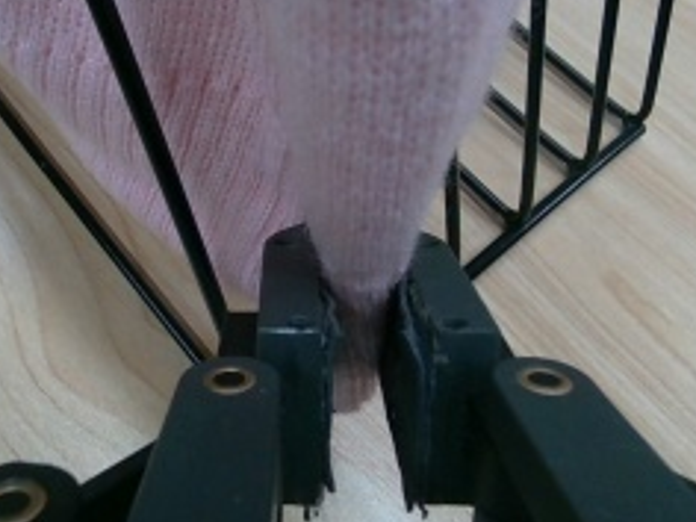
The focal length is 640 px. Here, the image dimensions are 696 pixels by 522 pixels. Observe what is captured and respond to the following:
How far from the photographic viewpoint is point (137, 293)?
0.518 feet

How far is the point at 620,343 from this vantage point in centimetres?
18.0

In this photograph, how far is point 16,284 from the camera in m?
0.153

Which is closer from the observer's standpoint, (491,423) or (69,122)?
(491,423)

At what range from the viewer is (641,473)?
58 mm

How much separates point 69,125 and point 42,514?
4.57 inches

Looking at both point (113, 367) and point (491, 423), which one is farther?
point (113, 367)

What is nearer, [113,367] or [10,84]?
[113,367]

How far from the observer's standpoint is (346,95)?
0.208 feet

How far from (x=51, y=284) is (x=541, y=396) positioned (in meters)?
0.128

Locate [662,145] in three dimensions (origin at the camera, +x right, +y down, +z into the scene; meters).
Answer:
(0.102, -0.038, 0.217)

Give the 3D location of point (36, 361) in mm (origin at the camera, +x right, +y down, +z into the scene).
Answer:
(-74, 24, 147)

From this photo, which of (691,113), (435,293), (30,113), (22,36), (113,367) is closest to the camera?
(435,293)

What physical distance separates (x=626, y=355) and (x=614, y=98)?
93 millimetres

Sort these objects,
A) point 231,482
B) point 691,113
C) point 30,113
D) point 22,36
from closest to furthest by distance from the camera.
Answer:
point 231,482
point 22,36
point 30,113
point 691,113

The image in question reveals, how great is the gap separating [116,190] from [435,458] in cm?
11.5

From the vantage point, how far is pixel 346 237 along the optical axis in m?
0.082

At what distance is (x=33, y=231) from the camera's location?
0.527 ft

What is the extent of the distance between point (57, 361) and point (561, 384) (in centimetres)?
12.0

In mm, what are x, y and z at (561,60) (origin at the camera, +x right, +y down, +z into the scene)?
(73, -69, 223)

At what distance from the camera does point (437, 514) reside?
15.0 cm

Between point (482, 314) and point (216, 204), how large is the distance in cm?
7.3

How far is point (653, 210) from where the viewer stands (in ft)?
0.667
